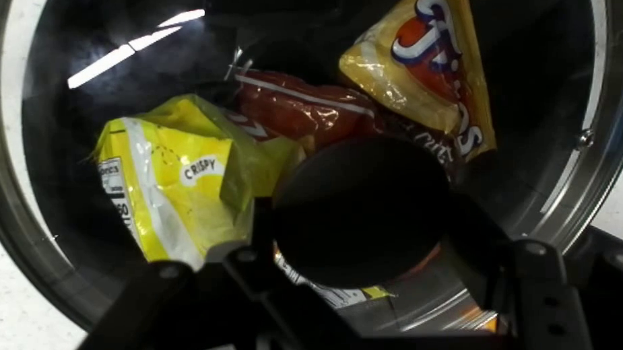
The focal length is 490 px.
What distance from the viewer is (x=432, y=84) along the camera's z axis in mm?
231

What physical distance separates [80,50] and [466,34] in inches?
7.43

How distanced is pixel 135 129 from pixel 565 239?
206mm

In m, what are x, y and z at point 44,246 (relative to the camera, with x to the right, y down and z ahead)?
(-0.118, 0.032, 0.208)

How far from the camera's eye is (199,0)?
0.251 m

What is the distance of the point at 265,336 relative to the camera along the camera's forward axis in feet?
0.329

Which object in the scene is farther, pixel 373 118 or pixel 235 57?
pixel 235 57

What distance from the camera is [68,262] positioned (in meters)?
0.217

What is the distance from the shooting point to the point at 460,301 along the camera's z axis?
0.253 m

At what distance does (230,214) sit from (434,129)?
0.348 ft

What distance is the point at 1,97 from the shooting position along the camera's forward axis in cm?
18.6

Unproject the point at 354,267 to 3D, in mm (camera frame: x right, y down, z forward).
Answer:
(14, 31, 165)

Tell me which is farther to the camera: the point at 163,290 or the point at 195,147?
the point at 195,147

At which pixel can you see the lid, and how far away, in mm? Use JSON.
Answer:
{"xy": [137, 46], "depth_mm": 251}

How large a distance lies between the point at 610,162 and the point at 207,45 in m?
0.203

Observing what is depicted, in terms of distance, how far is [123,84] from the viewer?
0.253 m

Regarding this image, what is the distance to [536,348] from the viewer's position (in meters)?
0.087

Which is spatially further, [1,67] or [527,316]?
[1,67]
